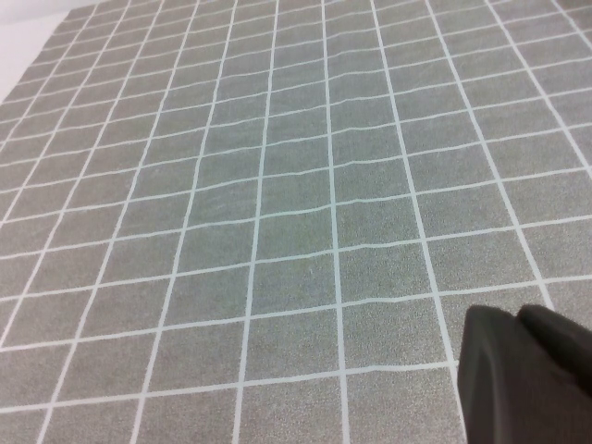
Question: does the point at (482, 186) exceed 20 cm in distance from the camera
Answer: yes

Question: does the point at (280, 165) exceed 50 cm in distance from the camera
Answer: no

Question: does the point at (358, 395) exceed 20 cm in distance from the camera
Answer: yes

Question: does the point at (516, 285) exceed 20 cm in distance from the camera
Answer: yes

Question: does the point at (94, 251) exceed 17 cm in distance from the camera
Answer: yes

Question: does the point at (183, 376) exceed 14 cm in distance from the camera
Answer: yes

